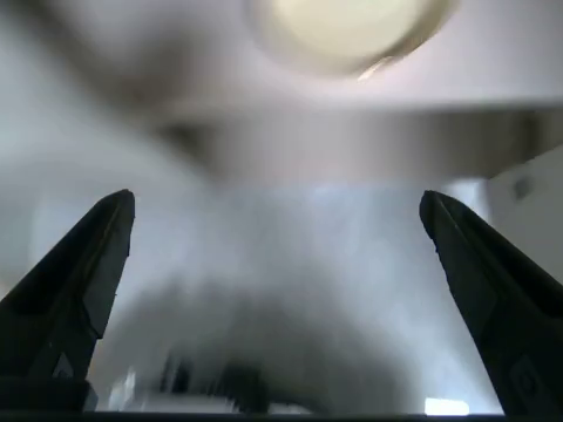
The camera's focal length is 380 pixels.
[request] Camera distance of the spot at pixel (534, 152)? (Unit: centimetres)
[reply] It's about 43.3cm away.
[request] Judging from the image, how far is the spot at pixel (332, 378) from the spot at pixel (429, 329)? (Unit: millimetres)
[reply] Looks like 181mm.
